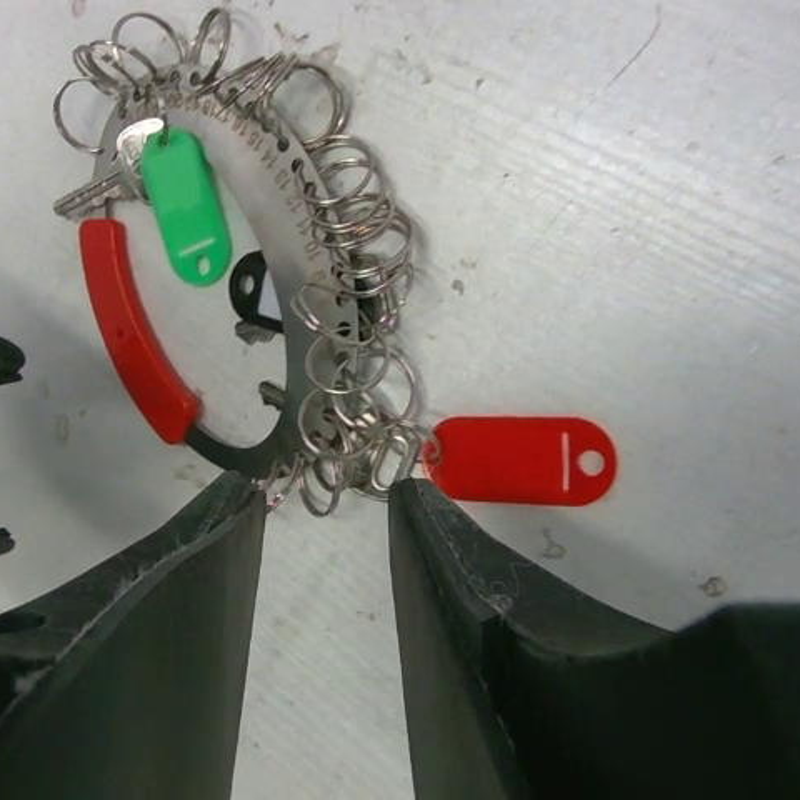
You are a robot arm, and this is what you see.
If someone viewed this photo upside down, would the green key at [179, 182] look higher than the red key at [517, 459] to them?
no
For the green key at [179, 182] to have a smaller x coordinate than the red key at [517, 459], which way must the x-axis increase across the image: right or left?
right
To push the red key at [517, 459] closer to the green key at [179, 182], which way in the camera image should the gripper shove it, right or left?
left
